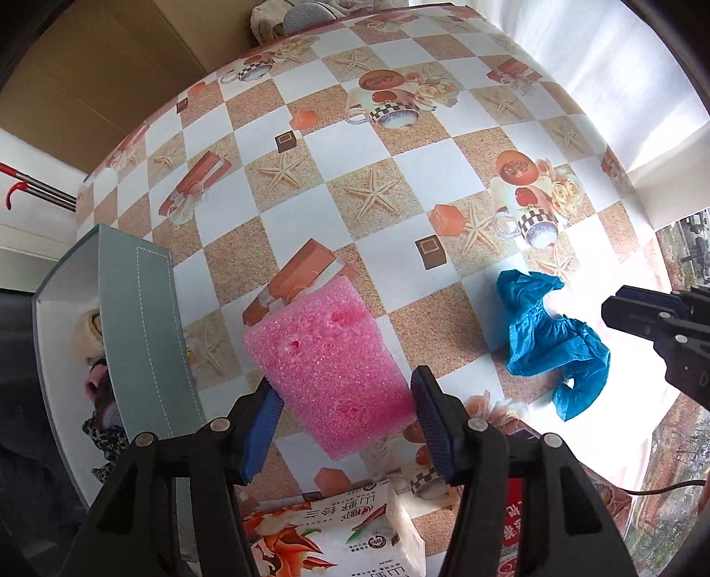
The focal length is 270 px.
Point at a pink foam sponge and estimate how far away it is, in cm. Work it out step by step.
Position in the image: (329, 364)
Edges: (286, 405), (383, 338)
Apparent size = sqrt((383 - 286)^2 + (405 - 338)^2) = 118 px
Real size: about 4.6 cm
Depth = focal length * real size / apparent size = 270 * 4.6 / 118 = 10.5 cm
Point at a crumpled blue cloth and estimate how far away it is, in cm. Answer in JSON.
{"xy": [545, 337], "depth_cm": 18.1}
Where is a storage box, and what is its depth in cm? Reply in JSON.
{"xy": [142, 333], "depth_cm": 17.3}
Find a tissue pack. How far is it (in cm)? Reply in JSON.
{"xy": [337, 532], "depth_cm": 14.2}
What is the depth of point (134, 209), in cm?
25.3
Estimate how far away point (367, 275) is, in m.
0.214
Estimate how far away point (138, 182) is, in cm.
25.6
